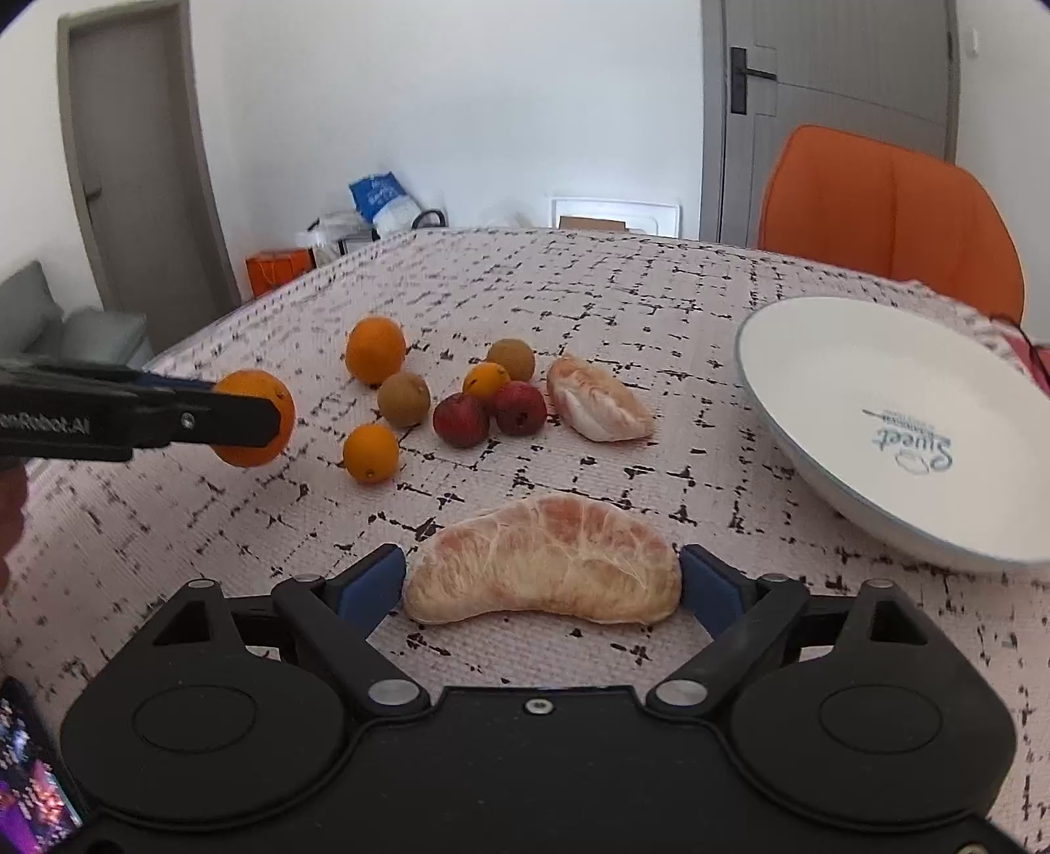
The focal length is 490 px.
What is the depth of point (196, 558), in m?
0.17
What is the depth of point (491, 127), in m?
1.55
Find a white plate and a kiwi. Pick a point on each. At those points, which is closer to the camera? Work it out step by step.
White plate: pixel (924, 437), depth ~ 19.3 cm
Kiwi: pixel (402, 399), depth ~ 22.1 cm
Comparison: 19.3 < 22.1
Closer: white plate
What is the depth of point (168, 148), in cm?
163.4
